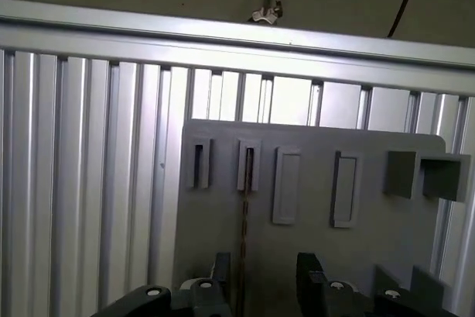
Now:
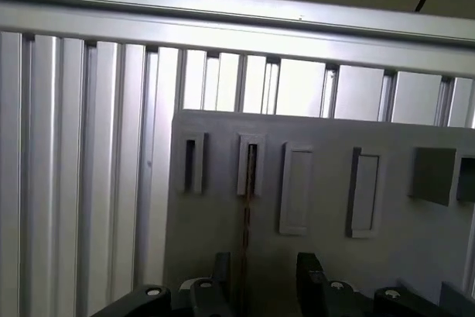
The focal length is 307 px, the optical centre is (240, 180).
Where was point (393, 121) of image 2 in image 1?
[369, 128]
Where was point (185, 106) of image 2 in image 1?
[193, 116]
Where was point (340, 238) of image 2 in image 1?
[324, 227]
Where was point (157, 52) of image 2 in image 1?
[170, 70]
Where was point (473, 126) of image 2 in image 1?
[438, 133]
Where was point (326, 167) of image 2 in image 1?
[312, 167]
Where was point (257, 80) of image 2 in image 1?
[254, 94]
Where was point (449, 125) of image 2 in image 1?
[417, 132]
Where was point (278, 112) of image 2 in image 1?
[271, 121]
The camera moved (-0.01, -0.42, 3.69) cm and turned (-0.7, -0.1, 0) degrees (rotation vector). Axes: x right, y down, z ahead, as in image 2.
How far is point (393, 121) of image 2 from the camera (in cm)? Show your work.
Match in image 1: (369, 128)
Lens distortion: small
Corrected for the turn = (369, 128) rotated by (0.7, 0.1, 0) degrees = (370, 124)
Shift in x = 370 - 393 = -23 px
Pixels from centre = 370 - 240 = 130 px
Depth = (focal length · move right - pixels from centre · move ahead) / shift = (307 · (-0.01) - 130 · 3.69) / (-23) = (-3.07 - 479.7) / (-23) = -482.77 / (-23) = 21.0 cm
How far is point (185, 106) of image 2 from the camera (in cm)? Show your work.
Match in image 1: (193, 116)
Lens distortion: small
Corrected for the turn = (193, 116) rotated by (0.7, 0.1, 0) degrees = (193, 112)
Shift in x = 193 - 185 = 8 px, too small to triangulate
Depth by eye ≈ 20.1 cm
